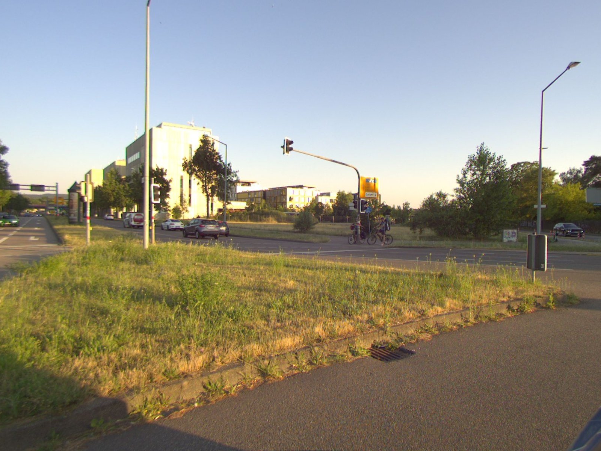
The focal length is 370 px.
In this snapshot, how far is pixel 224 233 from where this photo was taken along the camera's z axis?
34.9m

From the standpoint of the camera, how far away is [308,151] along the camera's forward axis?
76.0ft

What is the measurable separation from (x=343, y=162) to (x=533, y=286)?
18.5 m

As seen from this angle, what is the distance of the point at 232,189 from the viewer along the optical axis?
152 ft

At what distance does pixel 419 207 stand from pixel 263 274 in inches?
1074

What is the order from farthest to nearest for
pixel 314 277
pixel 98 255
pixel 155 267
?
pixel 98 255, pixel 155 267, pixel 314 277

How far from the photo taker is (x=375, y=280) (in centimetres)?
772

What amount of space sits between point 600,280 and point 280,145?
16.2 metres

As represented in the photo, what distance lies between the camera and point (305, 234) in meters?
34.1

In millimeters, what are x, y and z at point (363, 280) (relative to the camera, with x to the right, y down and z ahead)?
(1295, 1087, 7637)

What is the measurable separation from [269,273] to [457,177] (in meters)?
27.4

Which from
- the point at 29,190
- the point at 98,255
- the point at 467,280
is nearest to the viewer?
the point at 467,280

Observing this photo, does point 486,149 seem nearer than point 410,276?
No

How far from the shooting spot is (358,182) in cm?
2611

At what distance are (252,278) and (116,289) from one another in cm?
259

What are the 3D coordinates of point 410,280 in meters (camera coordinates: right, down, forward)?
(2.31, 1.10, 7.74)

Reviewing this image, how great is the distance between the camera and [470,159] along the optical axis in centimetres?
3133

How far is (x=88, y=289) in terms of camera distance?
6579 millimetres

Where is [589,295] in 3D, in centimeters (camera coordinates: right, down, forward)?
(591, 139, 744)

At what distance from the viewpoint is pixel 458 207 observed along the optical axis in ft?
100

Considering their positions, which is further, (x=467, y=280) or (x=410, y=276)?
(x=410, y=276)

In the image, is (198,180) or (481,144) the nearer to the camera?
(481,144)

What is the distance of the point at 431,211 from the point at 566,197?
46.6m
